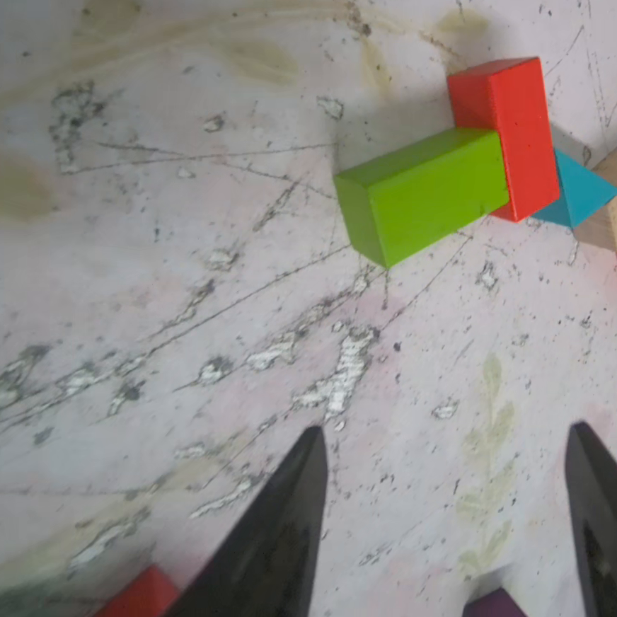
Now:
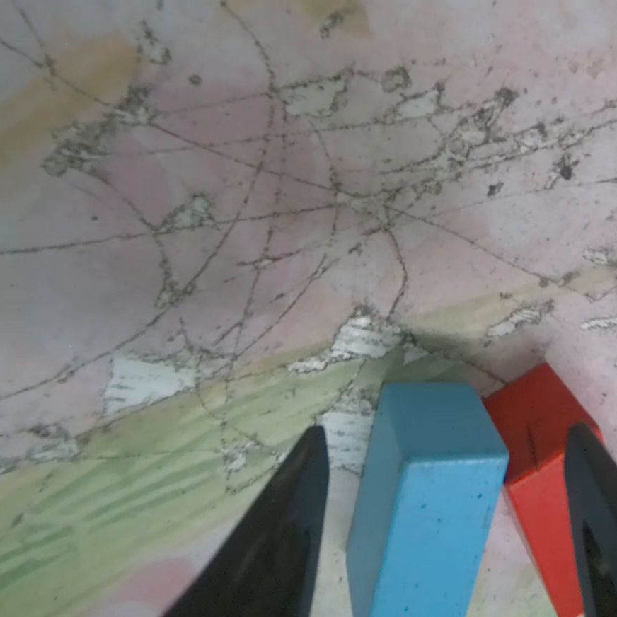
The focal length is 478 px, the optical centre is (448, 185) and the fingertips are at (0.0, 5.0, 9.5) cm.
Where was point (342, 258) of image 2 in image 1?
out of view
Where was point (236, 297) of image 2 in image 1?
out of view
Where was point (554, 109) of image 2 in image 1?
[101, 346]
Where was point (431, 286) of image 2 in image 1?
out of view
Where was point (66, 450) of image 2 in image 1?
out of view
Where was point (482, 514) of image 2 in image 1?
out of view
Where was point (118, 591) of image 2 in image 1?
out of view
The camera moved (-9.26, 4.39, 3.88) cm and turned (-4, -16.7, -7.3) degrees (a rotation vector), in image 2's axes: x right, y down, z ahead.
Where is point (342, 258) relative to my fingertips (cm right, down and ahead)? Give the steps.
In image 1: out of view, so can't triangulate
Estimated depth: about 12.4 cm
Right of the camera = (x - centre x) * depth / focal length = (342 - 448) * 12.4 / 478 = -2.7 cm
Down from the camera = (y - centre y) * depth / focal length = (258 - 185) * 12.4 / 478 = 1.9 cm
From the fingertips = (right, down, depth) - fingertips = (-2.7, 1.9, 12.4) - (0.0, 5.0, 9.5) = (-2.7, -3.1, 2.9) cm
Is that point where the fingertips would close? no
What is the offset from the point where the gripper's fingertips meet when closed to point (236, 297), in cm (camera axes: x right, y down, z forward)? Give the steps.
In image 1: out of view, so can't triangulate
Estimated depth: about 11.8 cm
Right of the camera: about -5.2 cm
Down from the camera: about 2.6 cm
From the fingertips = (right, down, depth) - fingertips = (-5.2, 2.6, 11.8) - (0.0, 5.0, 9.5) = (-5.2, -2.4, 2.3) cm
Is that point where the fingertips would close? no
